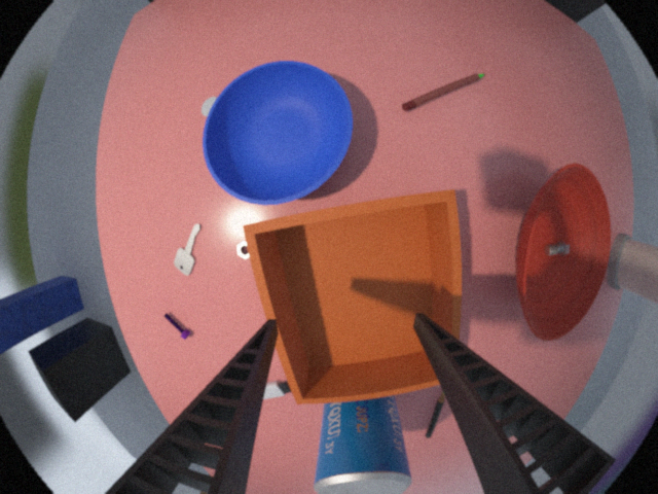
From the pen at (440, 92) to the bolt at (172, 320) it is 0.333 m.
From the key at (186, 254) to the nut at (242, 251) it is 0.061 m.
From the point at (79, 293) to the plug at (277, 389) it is 2.419 m.
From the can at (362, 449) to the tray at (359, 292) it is 0.123 m.
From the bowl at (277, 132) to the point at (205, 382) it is 0.283 m.
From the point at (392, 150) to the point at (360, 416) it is 0.210 m.
